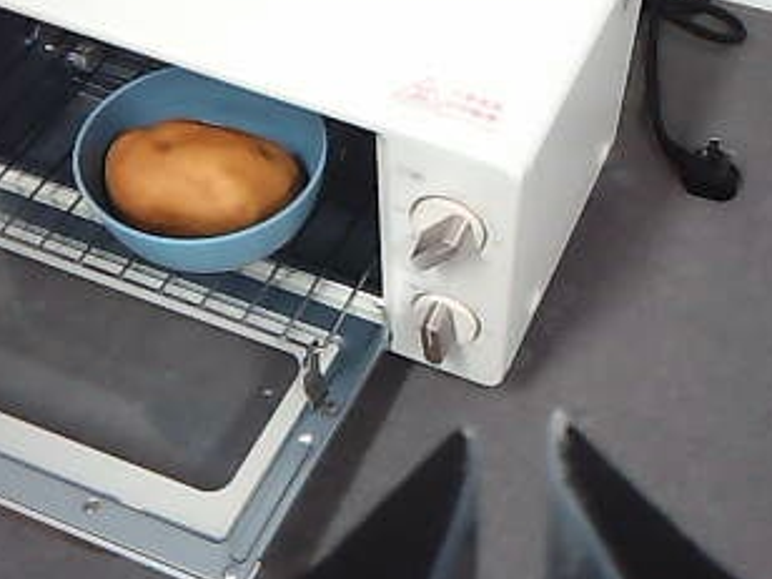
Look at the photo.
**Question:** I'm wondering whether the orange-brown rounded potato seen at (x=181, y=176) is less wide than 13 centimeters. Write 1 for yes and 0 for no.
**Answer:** 1

